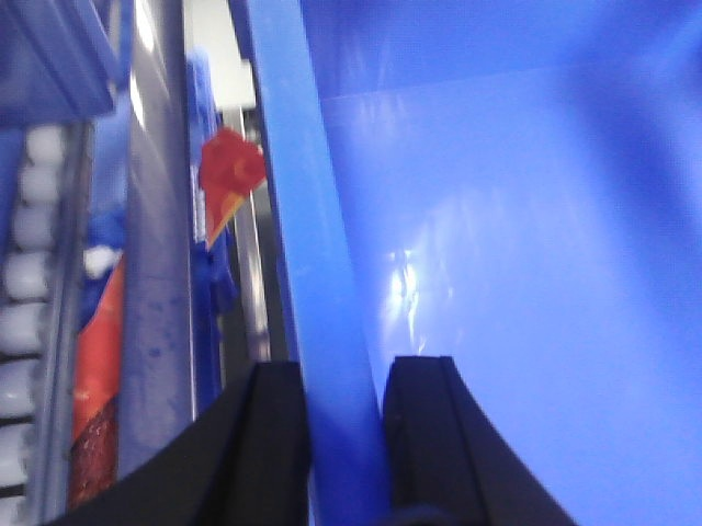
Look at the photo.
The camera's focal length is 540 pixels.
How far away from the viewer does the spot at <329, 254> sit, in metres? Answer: About 0.137 m from the camera.
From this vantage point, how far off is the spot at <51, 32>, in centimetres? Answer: It's 32.7 cm away.
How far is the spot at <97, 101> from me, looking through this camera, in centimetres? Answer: I'd say 38.6 cm.
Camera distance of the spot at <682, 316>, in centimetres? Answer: That's 30.1 cm.
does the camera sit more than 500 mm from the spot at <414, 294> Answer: no
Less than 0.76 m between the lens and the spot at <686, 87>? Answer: yes
